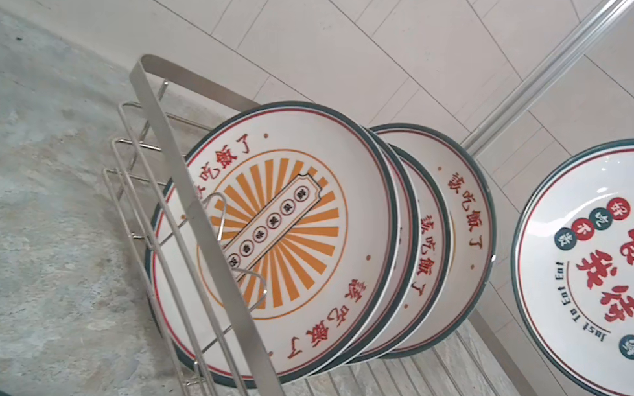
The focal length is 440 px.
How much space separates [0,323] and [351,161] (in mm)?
215

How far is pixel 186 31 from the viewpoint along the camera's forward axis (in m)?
0.562

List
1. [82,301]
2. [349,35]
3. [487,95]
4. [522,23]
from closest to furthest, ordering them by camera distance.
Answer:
1. [82,301]
2. [349,35]
3. [522,23]
4. [487,95]

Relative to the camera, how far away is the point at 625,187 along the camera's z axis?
352mm

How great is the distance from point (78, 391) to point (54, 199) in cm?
14.0

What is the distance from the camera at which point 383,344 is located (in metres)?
0.310

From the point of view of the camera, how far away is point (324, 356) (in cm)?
23.9

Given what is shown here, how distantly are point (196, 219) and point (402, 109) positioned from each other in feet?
2.013

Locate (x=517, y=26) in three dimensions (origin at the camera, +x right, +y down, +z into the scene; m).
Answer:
(0.352, -0.276, 0.753)

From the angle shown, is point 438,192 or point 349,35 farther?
point 349,35

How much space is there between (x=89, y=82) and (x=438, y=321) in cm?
39.5

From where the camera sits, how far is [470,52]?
2.479 ft

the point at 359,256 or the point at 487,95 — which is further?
the point at 487,95

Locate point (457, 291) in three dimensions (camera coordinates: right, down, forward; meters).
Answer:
(0.117, 0.074, 0.345)

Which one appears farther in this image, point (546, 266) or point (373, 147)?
point (546, 266)

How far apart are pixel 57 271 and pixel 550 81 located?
0.863 metres

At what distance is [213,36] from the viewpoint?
1.902ft

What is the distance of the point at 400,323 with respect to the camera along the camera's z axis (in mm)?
315

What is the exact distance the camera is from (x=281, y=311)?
271 mm

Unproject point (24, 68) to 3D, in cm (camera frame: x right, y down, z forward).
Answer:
(-24.9, -10.2, 41.2)

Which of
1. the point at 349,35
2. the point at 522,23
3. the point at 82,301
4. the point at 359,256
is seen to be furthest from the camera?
the point at 522,23

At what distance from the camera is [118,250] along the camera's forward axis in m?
0.335

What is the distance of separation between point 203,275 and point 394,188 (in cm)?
14.1
